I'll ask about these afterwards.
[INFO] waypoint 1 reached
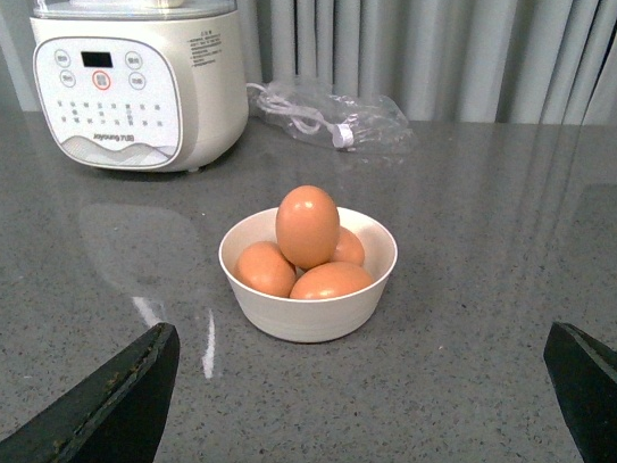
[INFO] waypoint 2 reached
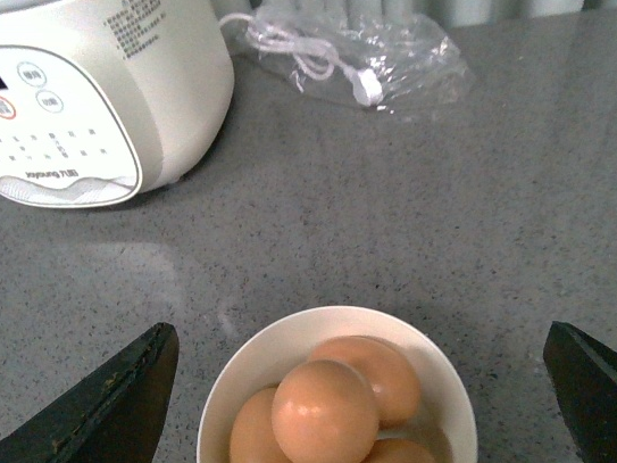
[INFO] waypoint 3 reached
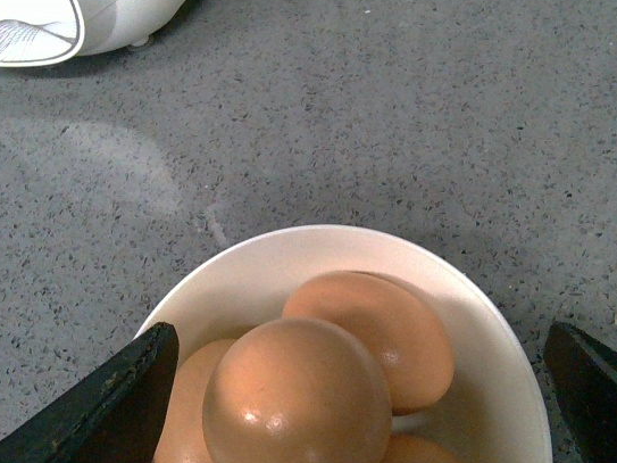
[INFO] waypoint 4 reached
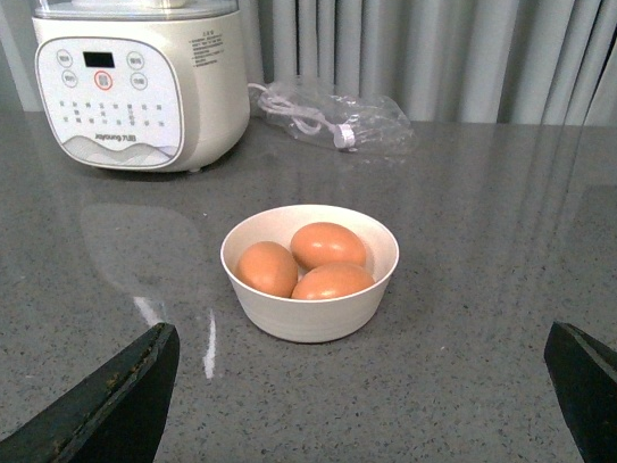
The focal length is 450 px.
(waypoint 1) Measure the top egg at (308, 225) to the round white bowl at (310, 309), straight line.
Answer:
About 2.1 inches, straight-line.
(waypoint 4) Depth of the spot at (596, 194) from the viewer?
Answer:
About 18.8 inches.
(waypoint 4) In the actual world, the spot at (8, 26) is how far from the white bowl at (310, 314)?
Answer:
About 27.9 inches, straight-line.
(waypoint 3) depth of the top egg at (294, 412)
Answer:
Roughly 3.3 inches from the viewpoint.
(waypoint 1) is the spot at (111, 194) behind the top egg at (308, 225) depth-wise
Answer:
Yes.
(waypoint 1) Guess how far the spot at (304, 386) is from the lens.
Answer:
Approximately 10.2 inches.
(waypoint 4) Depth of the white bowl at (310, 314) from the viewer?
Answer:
About 10.3 inches from the camera.
